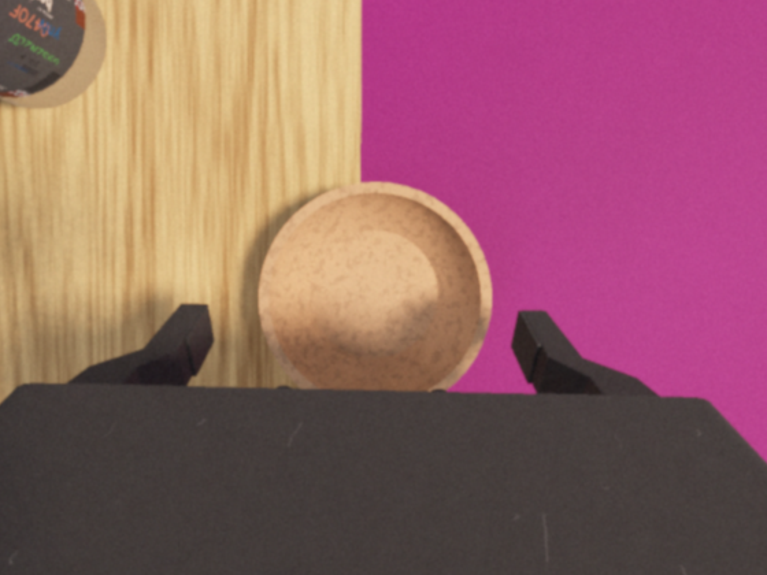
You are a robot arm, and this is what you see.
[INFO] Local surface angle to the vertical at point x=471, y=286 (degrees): 30 deg
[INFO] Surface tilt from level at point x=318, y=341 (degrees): 46 deg
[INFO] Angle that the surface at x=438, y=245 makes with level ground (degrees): 49 deg
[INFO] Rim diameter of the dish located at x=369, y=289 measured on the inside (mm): 84 mm
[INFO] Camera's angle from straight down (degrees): 6 deg
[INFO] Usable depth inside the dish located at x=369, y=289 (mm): 19 mm
